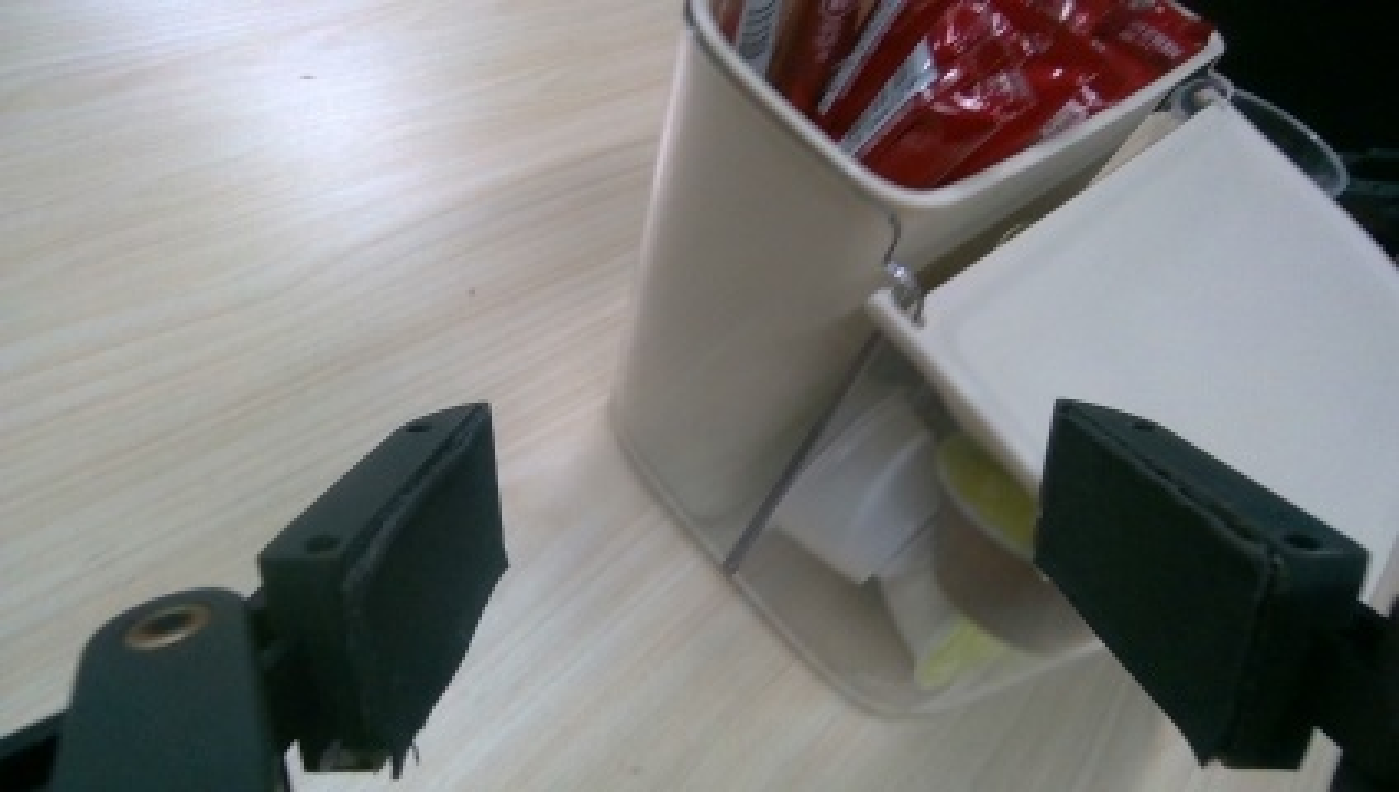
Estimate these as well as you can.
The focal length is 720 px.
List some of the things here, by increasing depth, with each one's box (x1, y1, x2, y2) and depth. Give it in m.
- red snack packet: [841, 30, 1036, 188]; 0.124 m
- red snack packet: [944, 33, 1135, 182]; 0.131 m
- beige plastic container: [614, 0, 1221, 713]; 0.138 m
- red snack packet: [815, 0, 954, 139]; 0.151 m
- white plastic cup: [772, 393, 940, 584]; 0.168 m

